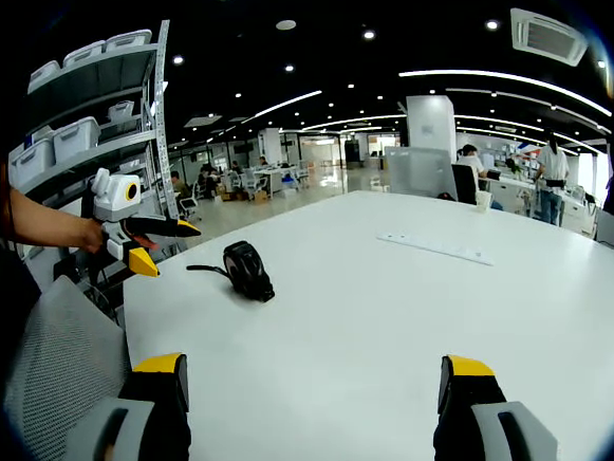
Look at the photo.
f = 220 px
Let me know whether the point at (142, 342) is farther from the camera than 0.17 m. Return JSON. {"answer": true}
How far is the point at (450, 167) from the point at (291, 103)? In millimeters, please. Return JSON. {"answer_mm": 4767}
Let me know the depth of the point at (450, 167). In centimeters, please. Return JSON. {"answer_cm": 107.1}
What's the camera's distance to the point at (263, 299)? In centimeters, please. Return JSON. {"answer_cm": 34.3}
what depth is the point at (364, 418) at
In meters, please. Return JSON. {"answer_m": 0.144}
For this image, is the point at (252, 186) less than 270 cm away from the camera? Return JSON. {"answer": false}
